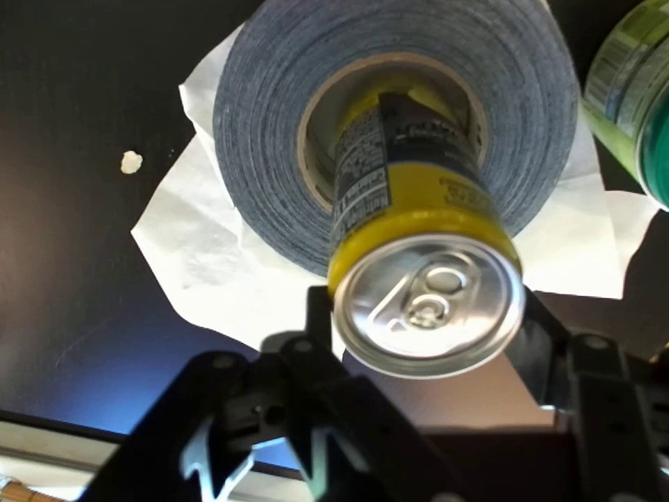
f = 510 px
the dark tape roll near (267, 139) depth from viewpoint (m)	0.224
the can near (435, 194) depth (from camera) (m)	0.139
camera range to the surface at (139, 97) (m)	0.259
estimated depth of the surface at (180, 256) (m)	0.312
distant one of the surface at (21, 312), the surface at (359, 143)	surface at (21, 312)
